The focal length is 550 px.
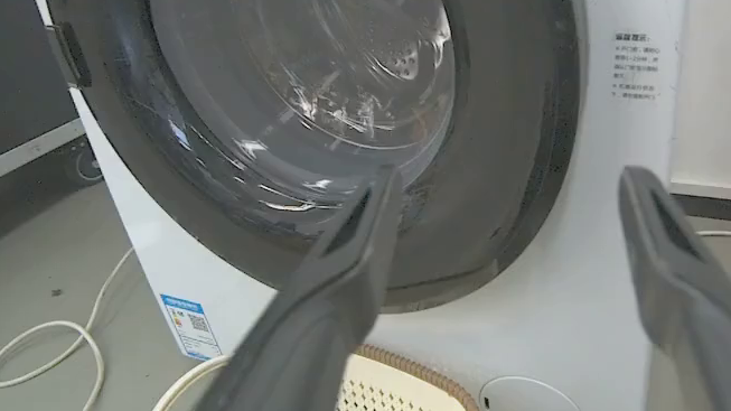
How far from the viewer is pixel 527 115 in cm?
35.1

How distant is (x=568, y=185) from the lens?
1.328 feet

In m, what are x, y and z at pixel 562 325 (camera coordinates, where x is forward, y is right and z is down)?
(0.484, 0.177, 0.110)

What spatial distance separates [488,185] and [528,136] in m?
0.06

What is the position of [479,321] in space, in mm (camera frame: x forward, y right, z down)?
(533, 110, 113)

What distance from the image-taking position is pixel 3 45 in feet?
3.93

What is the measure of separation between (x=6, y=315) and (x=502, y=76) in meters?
1.03

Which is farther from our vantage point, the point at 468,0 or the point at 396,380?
the point at 396,380

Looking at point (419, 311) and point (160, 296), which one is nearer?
point (419, 311)

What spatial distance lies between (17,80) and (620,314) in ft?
4.08

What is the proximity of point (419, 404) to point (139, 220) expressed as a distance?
0.39m

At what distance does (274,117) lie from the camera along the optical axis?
583 millimetres

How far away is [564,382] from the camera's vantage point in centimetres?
52.2

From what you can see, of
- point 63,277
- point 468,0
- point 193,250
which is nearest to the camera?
point 468,0

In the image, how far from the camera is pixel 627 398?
494mm

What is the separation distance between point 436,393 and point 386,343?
78 millimetres

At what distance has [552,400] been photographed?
54.4cm

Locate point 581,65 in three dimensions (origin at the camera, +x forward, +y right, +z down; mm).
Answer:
(308, 128, -84)

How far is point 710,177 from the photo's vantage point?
856mm

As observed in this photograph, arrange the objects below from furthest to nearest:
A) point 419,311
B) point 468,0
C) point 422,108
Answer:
point 419,311, point 422,108, point 468,0

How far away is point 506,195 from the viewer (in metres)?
0.39

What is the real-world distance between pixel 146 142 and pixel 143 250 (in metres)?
0.20
